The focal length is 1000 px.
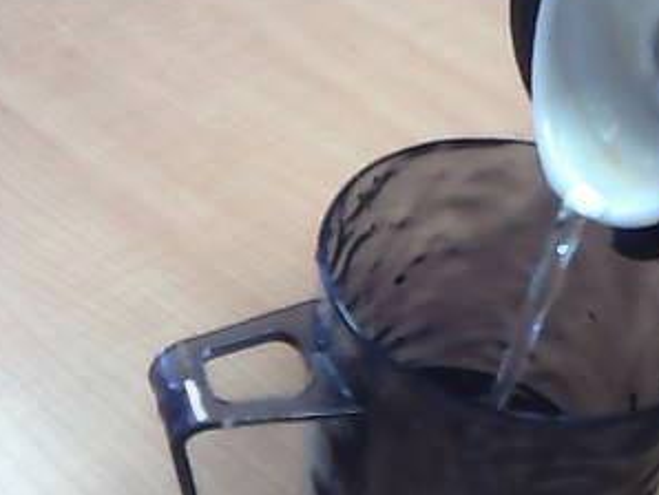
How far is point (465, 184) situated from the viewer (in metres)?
0.21

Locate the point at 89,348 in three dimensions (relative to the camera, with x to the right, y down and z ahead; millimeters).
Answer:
(-64, 28, 281)

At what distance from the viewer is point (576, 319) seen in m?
0.22

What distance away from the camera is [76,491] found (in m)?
0.25

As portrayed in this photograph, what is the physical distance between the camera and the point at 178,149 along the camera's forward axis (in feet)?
1.16

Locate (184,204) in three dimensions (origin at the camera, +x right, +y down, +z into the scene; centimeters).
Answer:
(-4.5, -1.3, 33.0)

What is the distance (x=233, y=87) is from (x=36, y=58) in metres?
0.07

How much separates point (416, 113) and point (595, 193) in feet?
0.77

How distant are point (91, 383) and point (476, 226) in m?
0.12

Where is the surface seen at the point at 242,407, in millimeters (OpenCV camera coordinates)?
(-14, 26, 166)

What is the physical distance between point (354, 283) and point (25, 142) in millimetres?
176

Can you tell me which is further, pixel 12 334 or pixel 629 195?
pixel 12 334

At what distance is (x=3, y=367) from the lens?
27.3 centimetres

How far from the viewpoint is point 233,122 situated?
1.204ft

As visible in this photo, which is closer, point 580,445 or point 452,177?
point 580,445

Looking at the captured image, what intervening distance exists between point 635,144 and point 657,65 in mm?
12

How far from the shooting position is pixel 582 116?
157 millimetres

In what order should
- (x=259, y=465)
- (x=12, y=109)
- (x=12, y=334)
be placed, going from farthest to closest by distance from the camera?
(x=12, y=109) > (x=12, y=334) > (x=259, y=465)

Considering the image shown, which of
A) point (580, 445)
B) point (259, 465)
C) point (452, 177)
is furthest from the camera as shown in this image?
point (259, 465)

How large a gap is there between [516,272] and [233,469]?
88 millimetres

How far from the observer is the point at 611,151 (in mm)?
157

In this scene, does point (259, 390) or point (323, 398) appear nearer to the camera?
point (323, 398)

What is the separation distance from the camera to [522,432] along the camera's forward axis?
151 mm
